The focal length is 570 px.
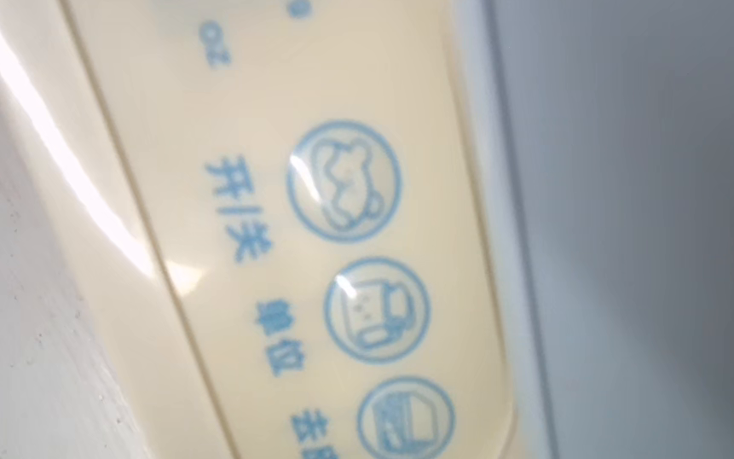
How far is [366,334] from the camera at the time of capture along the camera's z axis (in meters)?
0.07

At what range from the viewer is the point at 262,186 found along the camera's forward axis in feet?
0.22

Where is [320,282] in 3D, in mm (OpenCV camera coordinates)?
(-5, 6, 69)

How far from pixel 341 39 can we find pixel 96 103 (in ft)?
0.09

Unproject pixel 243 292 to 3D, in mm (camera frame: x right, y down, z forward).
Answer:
(-14, 7, 69)

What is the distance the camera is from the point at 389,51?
0.07 metres

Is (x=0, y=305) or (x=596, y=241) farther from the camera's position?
(x=0, y=305)

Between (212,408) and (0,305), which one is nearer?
(212,408)

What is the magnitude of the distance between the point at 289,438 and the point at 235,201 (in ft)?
0.10

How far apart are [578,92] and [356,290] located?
0.104 ft

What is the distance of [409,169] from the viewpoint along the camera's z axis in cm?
6.7

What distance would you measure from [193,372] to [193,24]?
3.7 centimetres

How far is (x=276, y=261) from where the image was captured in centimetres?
6.9

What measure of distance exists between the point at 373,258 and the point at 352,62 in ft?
0.07

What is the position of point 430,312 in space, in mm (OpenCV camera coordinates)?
(8, 10, 70)

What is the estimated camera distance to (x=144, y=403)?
0.239 feet

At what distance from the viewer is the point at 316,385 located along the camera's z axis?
72mm

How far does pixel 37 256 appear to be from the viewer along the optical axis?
0.773ft

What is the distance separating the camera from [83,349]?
22.5 centimetres

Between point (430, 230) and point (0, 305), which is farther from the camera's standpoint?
point (0, 305)

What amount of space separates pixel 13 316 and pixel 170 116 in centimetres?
20.5
